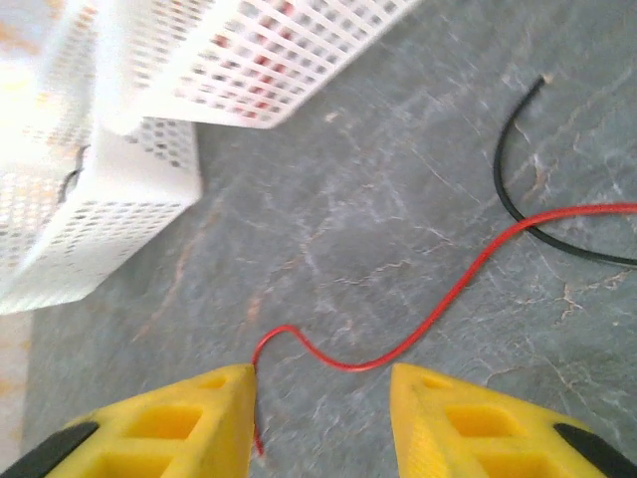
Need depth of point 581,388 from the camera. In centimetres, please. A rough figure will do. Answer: It's about 14 centimetres away.
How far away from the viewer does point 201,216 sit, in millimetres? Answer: I'd say 342 millimetres.
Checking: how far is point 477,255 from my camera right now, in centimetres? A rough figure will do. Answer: Somewhere near 18 centimetres.
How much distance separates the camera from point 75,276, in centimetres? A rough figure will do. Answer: The camera is 39 centimetres from point 75,276.
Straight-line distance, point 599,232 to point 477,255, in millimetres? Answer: Looks like 47 millimetres.
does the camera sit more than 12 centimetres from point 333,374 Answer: Yes.
